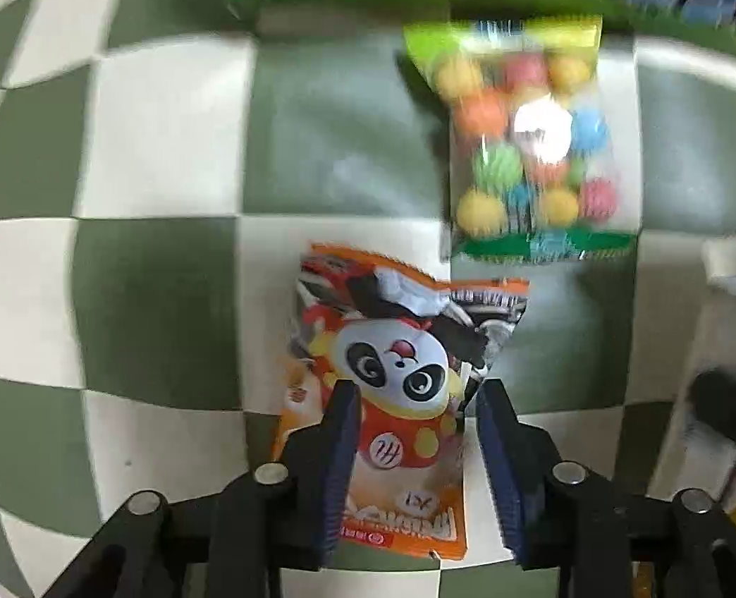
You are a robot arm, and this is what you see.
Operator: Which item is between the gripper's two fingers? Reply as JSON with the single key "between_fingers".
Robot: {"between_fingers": "orange packet with a cartoon panda"}
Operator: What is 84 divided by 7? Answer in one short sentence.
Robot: 84 divided by 7 is 12.
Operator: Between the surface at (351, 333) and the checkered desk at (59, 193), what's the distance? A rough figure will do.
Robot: Measured in 3D, the distance from the surface at (351, 333) to the checkered desk at (59, 193) is 12 cm.
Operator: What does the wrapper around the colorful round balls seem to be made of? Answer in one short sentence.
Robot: It seems to be made of clear plastic with green edges.
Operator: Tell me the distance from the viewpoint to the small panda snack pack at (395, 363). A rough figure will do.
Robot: From the viewpoint of this photo, the small panda snack pack at (395, 363) is 12 cm away.
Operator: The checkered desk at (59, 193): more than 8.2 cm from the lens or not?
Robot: Yes.
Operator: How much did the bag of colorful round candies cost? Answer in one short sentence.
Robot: The photo doesn't show what the bag cost, so I can't tell.
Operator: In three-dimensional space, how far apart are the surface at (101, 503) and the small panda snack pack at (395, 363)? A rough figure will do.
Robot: The surface at (101, 503) and the small panda snack pack at (395, 363) are 13 cm apart.
